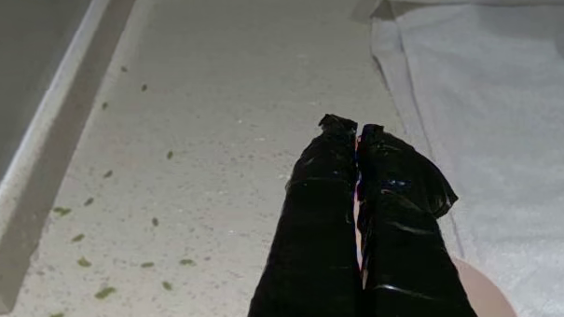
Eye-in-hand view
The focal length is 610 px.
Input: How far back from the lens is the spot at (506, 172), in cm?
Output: The spot at (506, 172) sits about 43.4 centimeters away.
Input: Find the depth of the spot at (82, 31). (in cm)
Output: The depth is 56.0 centimeters.
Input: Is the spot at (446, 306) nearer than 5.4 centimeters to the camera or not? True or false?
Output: False.
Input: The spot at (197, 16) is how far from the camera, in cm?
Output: 64.5 centimeters from the camera.
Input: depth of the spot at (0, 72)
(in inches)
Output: 16.5 inches.
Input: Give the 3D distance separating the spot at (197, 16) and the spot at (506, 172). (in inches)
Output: Close to 14.3 inches.
